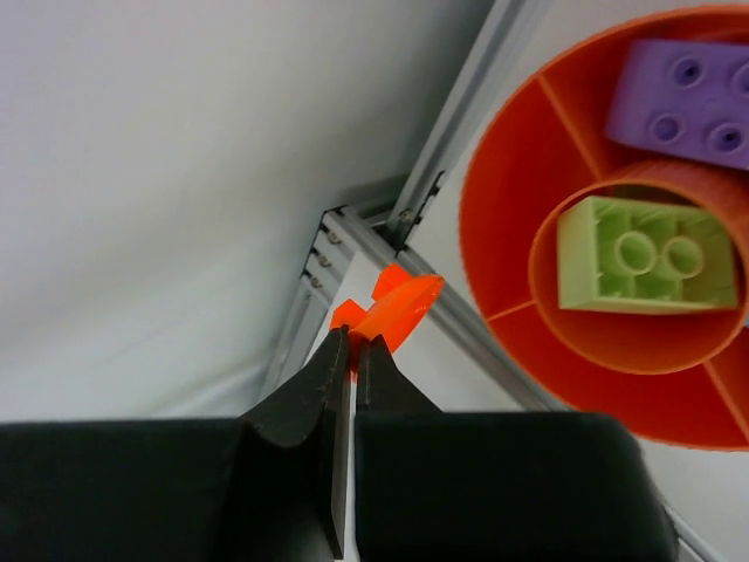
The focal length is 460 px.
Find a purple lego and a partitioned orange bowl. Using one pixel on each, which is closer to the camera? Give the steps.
Purple lego: pixel (680, 104), depth ≈ 13.7 cm
Partitioned orange bowl: pixel (544, 152), depth ≈ 18.8 cm
Compare the depths: 13.7 < 18.8
Closer: purple lego
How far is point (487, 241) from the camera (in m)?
0.205
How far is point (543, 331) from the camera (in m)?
0.204
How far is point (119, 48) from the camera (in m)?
0.205
